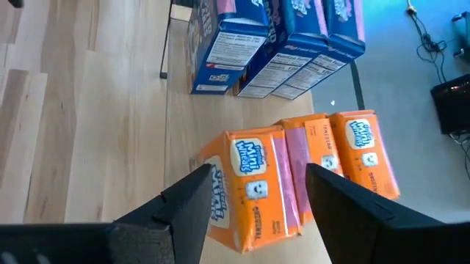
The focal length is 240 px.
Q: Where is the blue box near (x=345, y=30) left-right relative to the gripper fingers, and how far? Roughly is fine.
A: right: 3 inches
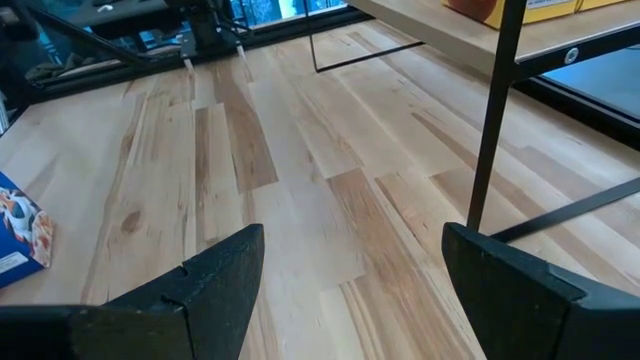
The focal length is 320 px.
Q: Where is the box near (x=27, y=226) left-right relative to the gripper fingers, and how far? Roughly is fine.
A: left: 11 inches
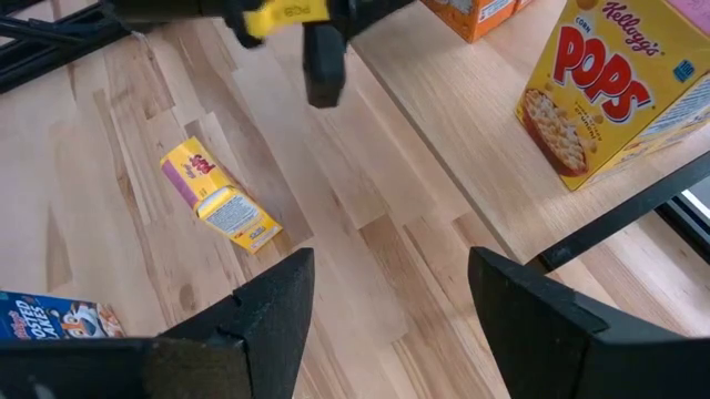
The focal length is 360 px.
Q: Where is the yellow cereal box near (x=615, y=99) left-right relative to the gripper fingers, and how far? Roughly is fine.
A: right: 4 inches
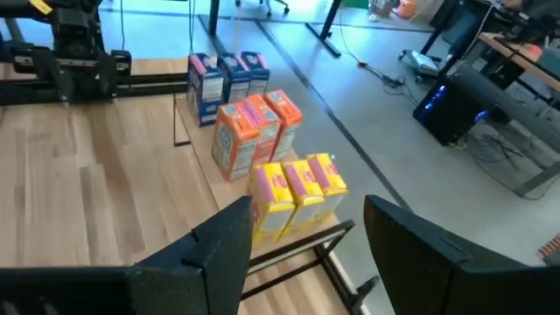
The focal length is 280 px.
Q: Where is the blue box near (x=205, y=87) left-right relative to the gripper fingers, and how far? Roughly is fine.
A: left: 6 inches
